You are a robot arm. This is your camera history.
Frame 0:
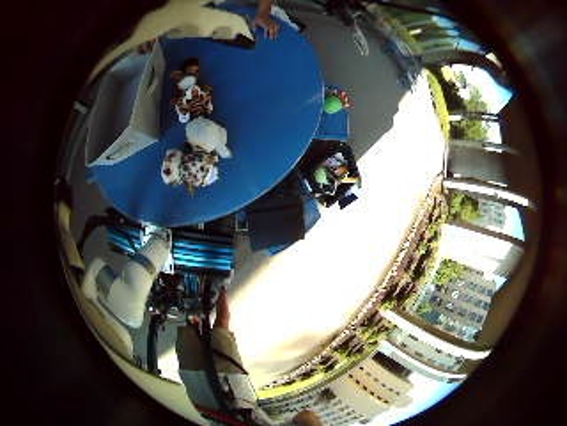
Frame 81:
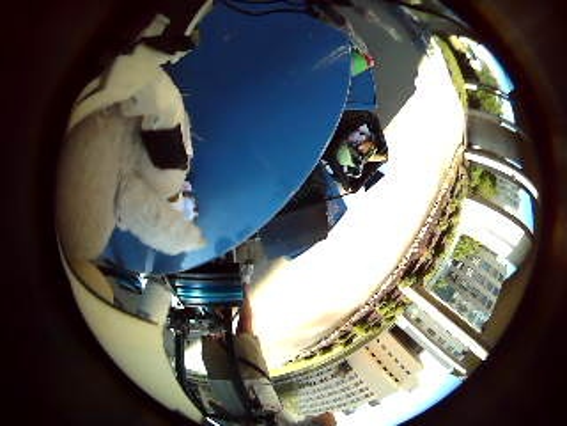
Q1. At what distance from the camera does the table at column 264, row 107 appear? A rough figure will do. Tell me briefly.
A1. 20 cm from the camera.

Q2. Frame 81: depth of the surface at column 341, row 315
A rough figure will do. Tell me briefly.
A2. Around 239 cm.

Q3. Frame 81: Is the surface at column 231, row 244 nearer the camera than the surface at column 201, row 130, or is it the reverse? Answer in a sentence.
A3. The surface at column 201, row 130 is closer to the camera.

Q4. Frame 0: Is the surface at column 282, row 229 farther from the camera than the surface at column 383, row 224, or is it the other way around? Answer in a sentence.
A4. It would be the surface at column 383, row 224.

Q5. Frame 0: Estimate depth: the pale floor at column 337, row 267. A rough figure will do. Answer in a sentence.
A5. The camera is 180 cm from the pale floor at column 337, row 267.

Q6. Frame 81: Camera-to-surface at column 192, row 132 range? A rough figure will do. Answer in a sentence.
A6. It's roughly 17 cm from the lens.

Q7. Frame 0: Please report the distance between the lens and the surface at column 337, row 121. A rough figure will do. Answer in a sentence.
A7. The surface at column 337, row 121 sits about 90 cm away.

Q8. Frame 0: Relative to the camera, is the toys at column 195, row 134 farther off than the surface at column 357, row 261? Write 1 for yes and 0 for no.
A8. 0

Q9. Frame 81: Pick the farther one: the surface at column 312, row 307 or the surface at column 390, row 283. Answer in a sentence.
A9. The surface at column 390, row 283 sits farther back.

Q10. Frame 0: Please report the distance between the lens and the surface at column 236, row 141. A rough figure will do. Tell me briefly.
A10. Around 37 cm.

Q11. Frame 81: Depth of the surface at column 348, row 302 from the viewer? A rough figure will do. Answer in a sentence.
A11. That's 222 cm.

